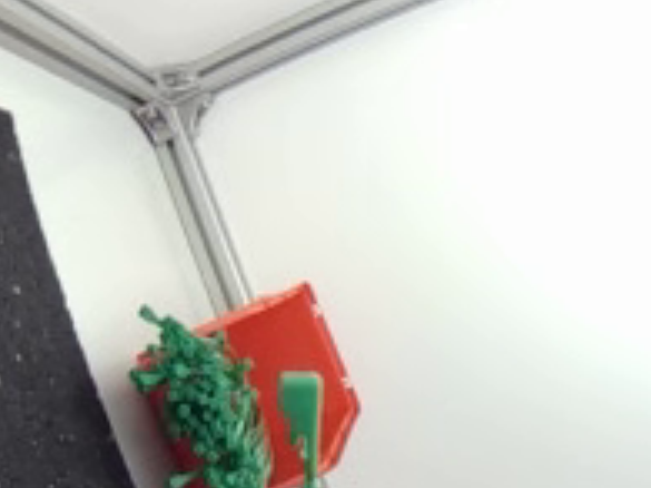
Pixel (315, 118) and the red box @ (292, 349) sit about 296 millimetres from each other.
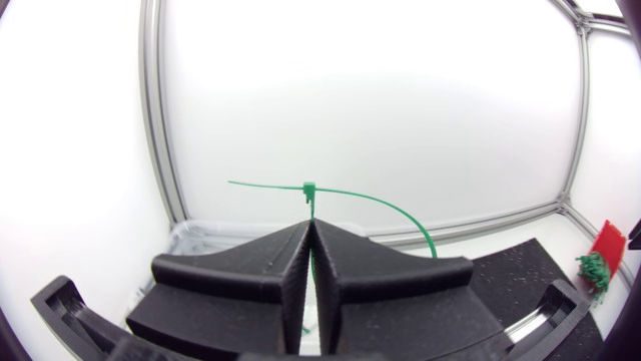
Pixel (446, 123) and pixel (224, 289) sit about 490 millimetres from each other.
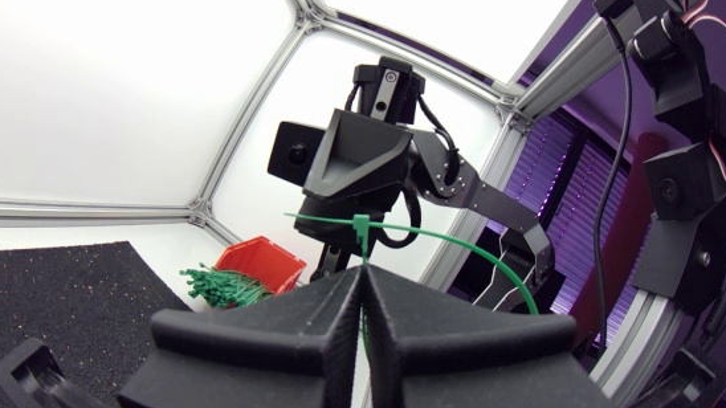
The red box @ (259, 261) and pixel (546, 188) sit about 2514 millimetres from each other.
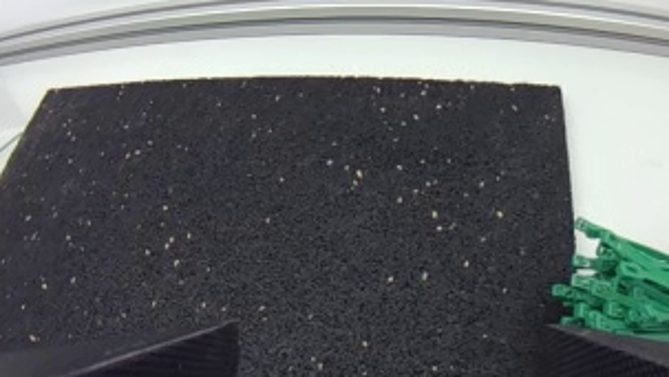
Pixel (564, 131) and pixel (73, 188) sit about 469 millimetres from each other.
